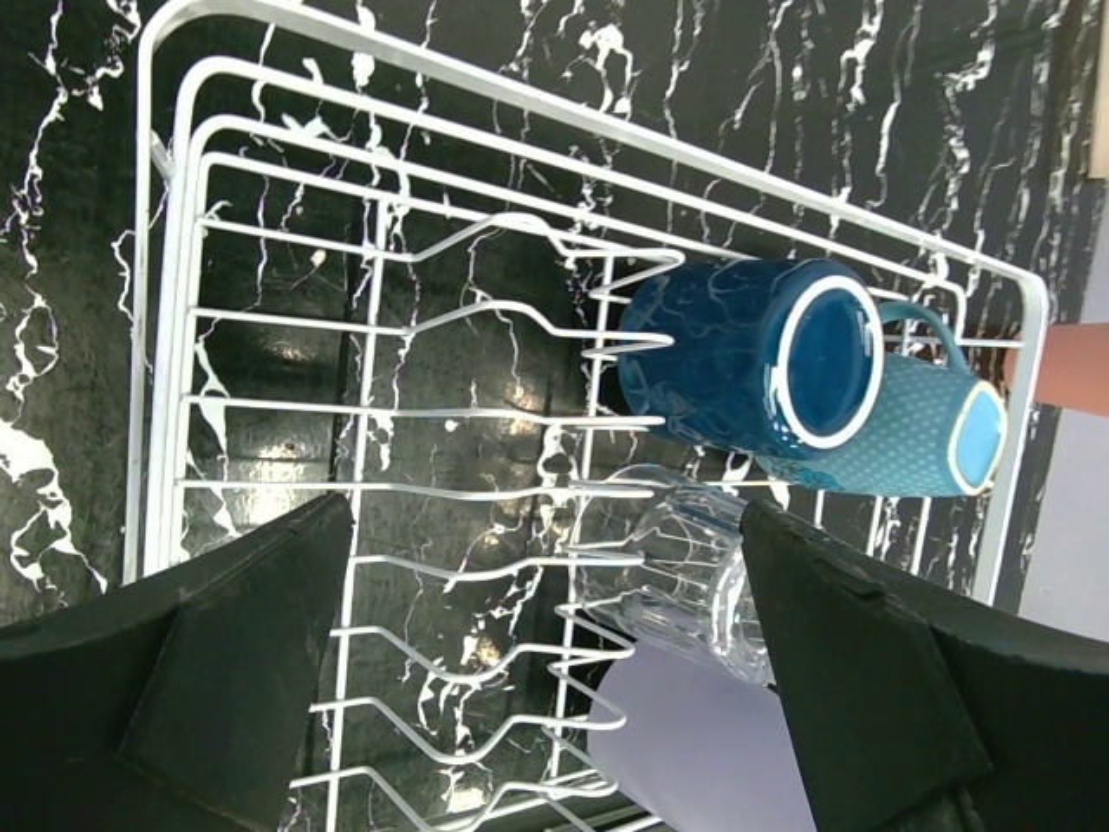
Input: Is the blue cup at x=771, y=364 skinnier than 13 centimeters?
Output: yes
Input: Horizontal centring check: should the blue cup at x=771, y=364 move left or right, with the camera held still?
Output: left
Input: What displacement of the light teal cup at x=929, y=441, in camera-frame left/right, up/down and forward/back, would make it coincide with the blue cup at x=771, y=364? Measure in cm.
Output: left by 8.8, then up by 3.0, then back by 5.0
